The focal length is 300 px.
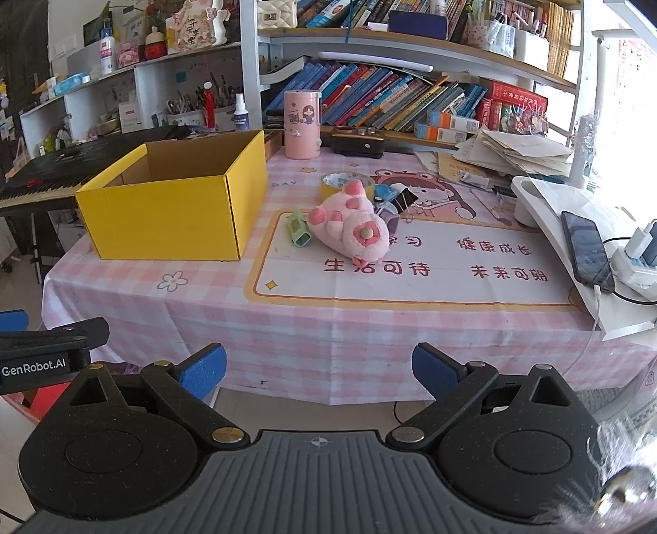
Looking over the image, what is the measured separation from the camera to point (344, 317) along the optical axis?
31.6 cm

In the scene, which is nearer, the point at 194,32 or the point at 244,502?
the point at 244,502

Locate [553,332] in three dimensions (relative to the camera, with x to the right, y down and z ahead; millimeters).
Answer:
(294, 73, 291)

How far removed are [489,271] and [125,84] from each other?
140.2 centimetres

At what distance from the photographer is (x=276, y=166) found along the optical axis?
64.8 cm

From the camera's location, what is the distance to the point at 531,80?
73.1cm

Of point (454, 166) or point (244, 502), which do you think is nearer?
point (244, 502)

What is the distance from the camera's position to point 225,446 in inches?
2.08

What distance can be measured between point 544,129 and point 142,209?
1.03 m

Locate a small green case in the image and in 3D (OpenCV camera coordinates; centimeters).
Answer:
(299, 230), at (-2.3, -5.6, 40.5)

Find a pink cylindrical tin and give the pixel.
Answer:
(302, 125)

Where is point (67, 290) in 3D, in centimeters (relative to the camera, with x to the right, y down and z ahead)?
(-38.5, 2.7, 35.9)

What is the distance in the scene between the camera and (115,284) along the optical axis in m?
0.35

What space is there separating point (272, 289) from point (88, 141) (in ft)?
3.32

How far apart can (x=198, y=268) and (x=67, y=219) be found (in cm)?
130.3

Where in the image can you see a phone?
[587,251]

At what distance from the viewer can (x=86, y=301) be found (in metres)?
0.36

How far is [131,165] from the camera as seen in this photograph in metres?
0.44

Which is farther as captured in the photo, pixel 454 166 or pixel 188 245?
pixel 454 166

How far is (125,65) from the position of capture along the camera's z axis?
683mm

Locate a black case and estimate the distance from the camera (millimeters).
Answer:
(357, 143), 684 millimeters

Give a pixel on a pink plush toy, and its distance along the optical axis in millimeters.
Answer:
[349,224], 352 millimeters
